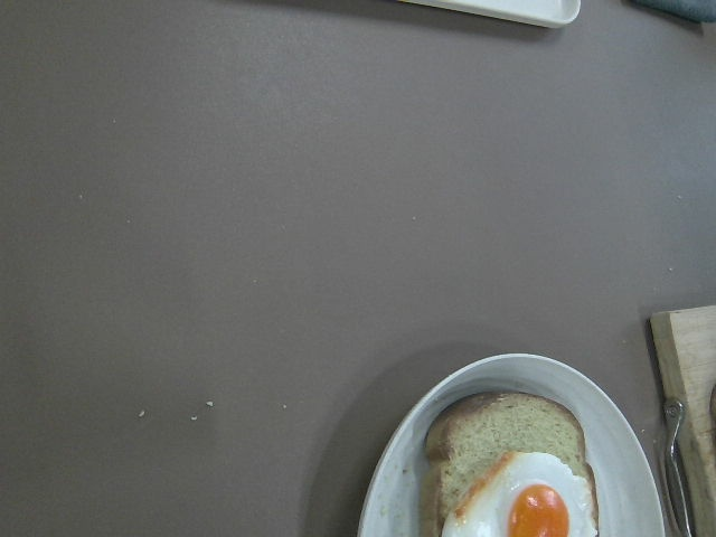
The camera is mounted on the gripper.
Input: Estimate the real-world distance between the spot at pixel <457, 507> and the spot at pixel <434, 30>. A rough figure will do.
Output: about 11 inches
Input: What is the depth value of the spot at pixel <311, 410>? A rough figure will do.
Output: about 10 inches
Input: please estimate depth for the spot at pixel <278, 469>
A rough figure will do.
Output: about 10 inches
